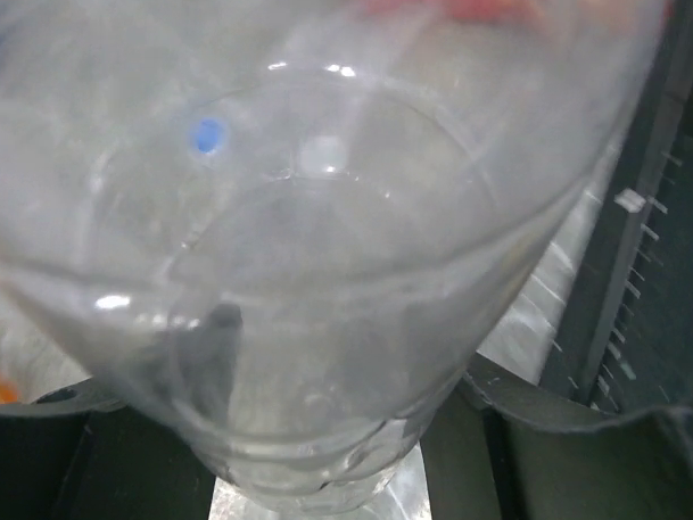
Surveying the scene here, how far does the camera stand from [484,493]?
2.75 inches

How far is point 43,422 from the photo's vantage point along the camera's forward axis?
0.171 feet

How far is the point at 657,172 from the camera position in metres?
0.301

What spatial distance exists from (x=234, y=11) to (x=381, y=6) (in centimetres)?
11.1

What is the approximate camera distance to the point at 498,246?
281 millimetres

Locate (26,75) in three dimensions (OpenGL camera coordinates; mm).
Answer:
(-234, 135, -322)

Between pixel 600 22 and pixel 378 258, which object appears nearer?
pixel 378 258

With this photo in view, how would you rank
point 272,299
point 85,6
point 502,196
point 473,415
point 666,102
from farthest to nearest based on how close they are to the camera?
point 85,6 → point 666,102 → point 502,196 → point 272,299 → point 473,415

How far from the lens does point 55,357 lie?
0.904ft

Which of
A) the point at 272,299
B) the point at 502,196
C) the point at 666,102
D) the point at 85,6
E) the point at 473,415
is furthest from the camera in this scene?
the point at 85,6

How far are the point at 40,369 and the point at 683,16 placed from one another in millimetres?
515

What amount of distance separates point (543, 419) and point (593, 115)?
0.315 metres

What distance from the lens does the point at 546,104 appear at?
31.3 centimetres

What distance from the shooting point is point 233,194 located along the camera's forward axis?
29.3cm

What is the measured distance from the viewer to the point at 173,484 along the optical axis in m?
0.091

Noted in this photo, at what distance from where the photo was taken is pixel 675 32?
332mm

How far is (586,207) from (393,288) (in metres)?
0.141

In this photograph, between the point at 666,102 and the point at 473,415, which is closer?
the point at 473,415

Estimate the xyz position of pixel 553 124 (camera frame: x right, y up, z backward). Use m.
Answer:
(0.143, 0.094, -0.308)

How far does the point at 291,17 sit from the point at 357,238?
0.182 metres

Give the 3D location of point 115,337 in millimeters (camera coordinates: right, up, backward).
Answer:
(-138, -46, -262)

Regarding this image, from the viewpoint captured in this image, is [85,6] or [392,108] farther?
[85,6]

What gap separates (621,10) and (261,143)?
0.277 meters
